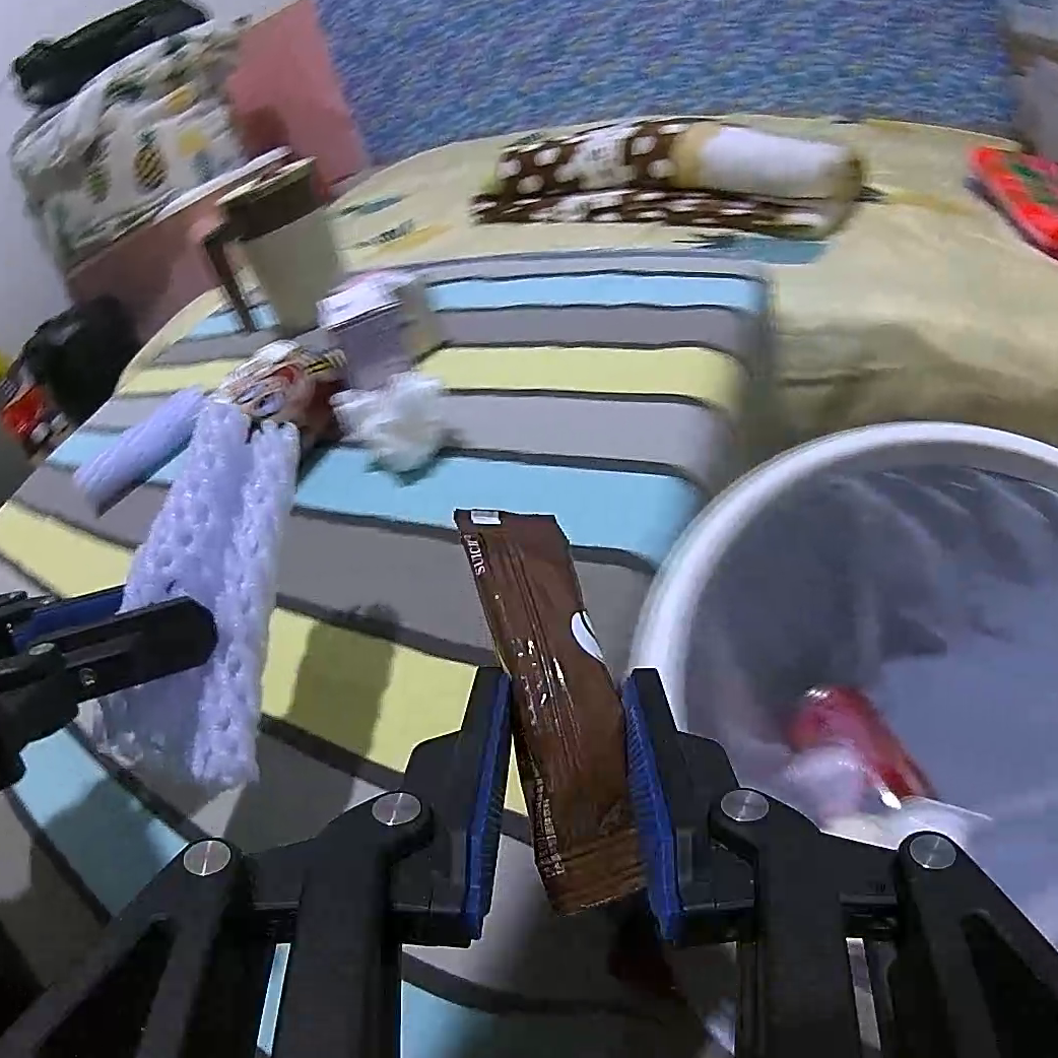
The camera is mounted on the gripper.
**Question:** Would the crumpled tissue make it through a 1.9 cm-wide passage?
[a] No [b] Yes
**Answer:** a

**Question:** From the camera, how far is the brown wrapper?
[a] 27.4 cm [b] 42.2 cm [c] 17.8 cm [d] 11.6 cm
**Answer:** d

**Question:** Now find how far the cloth at (532, 390) is from the red can at (859, 744).
[a] 4.3 cm [b] 13.9 cm [c] 24.9 cm [d] 7.7 cm
**Answer:** c

**Question:** For this image, determine the depth of the red can.
[a] 18.2 cm [b] 27.2 cm [c] 12.2 cm [d] 8.2 cm
**Answer:** b

**Question:** Camera-wise, the cloth or the crumpled tissue, which is closer?
[a] the crumpled tissue [b] the cloth
**Answer:** a

**Question:** Give an estimate of the distance between the crumpled tissue at (400, 420) and the brown wrapper at (554, 704).
[a] 5.3 cm [b] 37.9 cm [c] 19.6 cm [d] 10.2 cm
**Answer:** c

